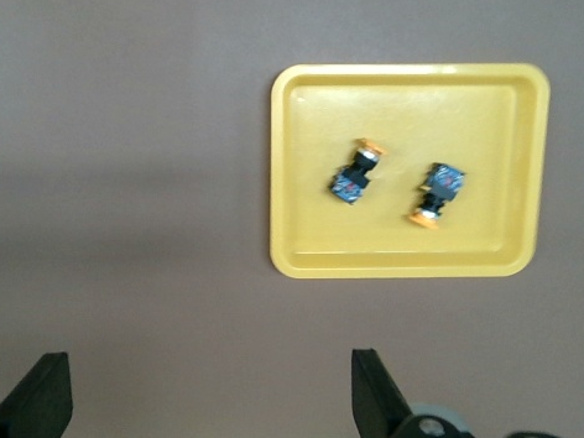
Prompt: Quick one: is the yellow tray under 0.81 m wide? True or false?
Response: true

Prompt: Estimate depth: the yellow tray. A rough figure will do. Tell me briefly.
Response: Maybe 0.60 m.

